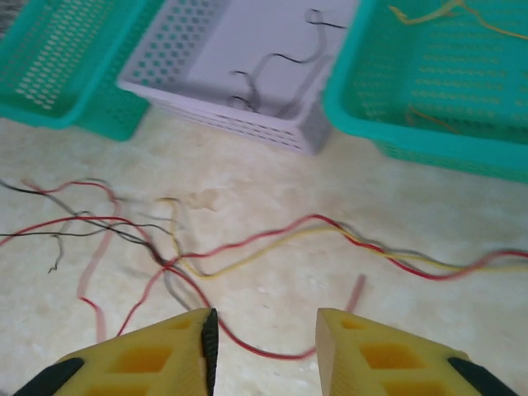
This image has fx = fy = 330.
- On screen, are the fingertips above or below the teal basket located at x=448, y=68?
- below
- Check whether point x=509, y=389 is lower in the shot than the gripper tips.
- yes
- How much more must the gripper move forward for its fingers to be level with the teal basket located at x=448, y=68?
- 28.5 cm
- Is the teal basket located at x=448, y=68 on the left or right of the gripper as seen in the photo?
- right
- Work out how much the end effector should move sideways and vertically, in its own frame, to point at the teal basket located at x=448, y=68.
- 18.9 cm to the right and 5.2 cm up
